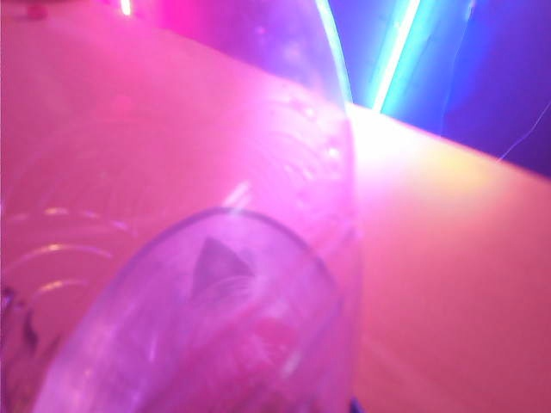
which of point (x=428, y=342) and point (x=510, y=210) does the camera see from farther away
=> point (x=510, y=210)
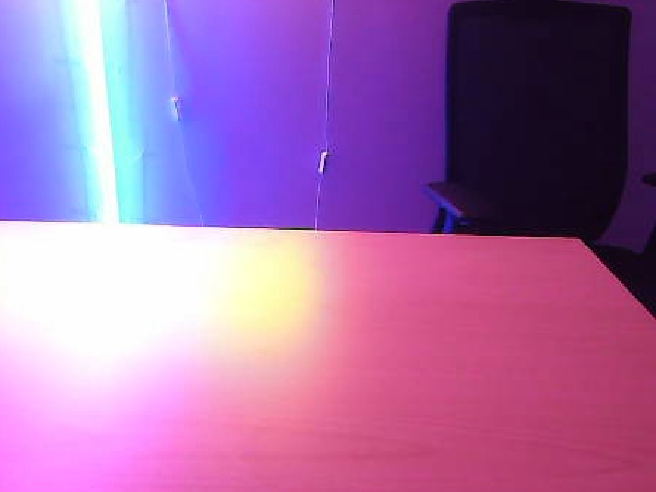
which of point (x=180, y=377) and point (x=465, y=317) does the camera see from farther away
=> point (x=465, y=317)
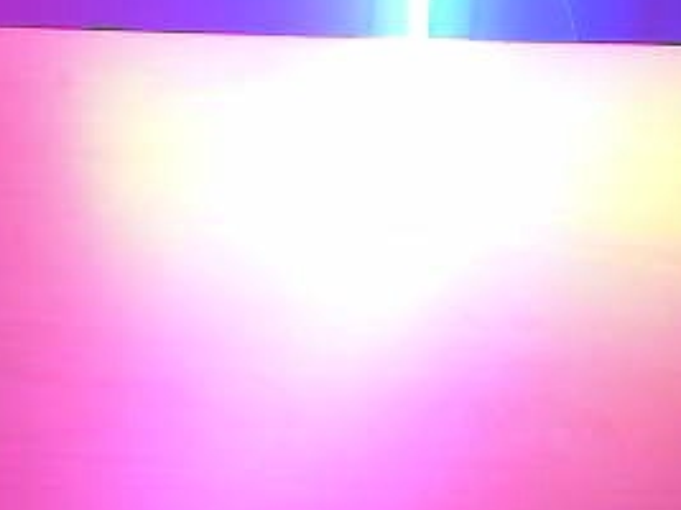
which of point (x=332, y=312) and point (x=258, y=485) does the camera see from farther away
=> point (x=332, y=312)
